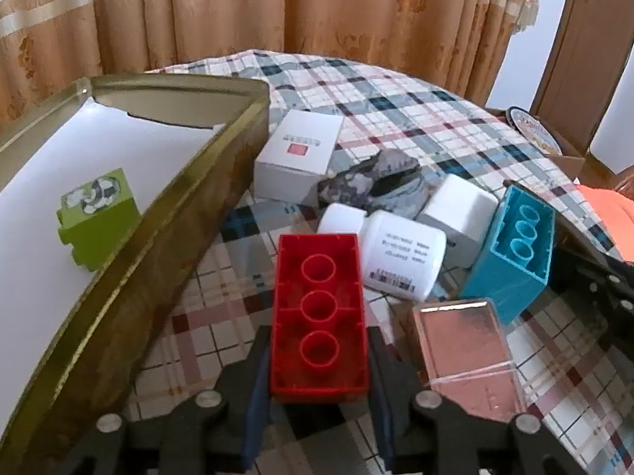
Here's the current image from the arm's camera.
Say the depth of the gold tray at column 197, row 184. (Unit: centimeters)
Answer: 13.7
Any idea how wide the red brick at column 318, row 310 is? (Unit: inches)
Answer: 1.2
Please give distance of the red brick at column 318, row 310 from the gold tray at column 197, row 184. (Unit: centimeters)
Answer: 7.5
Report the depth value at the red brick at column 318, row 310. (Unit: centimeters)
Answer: 11.8
